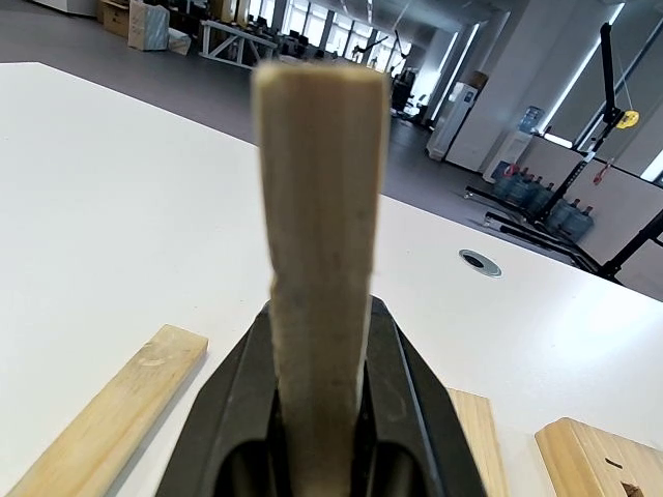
The nearer to the camera, of the short wooden crossbar located at (318,207) and the point at (167,316), is the short wooden crossbar located at (318,207).
The camera is separated from the point at (45,359) by 0.145 m.
distance from the short wooden crossbar located at (318,207) to the point at (523,390) is roughly 0.268 m
From where the picture was taken, the point at (287,151) is about 0.037 m away.
